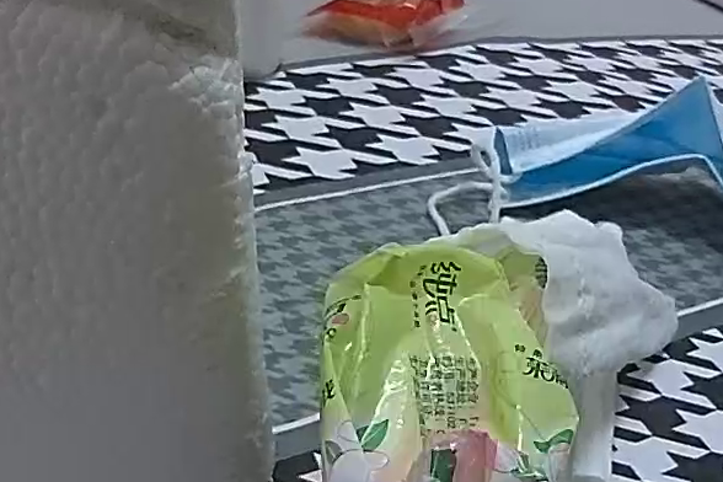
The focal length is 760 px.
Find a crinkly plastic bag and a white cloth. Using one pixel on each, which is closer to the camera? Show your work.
Crinkly plastic bag: pixel (446, 411), depth ≈ 11.0 cm
White cloth: pixel (604, 316), depth ≈ 20.2 cm
Compare the depths: 11.0 < 20.2
Closer: crinkly plastic bag
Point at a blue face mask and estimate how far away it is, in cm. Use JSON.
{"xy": [542, 161], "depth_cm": 29.2}
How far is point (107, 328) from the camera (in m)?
0.123
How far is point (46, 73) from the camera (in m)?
0.092
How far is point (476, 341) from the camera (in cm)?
11.8
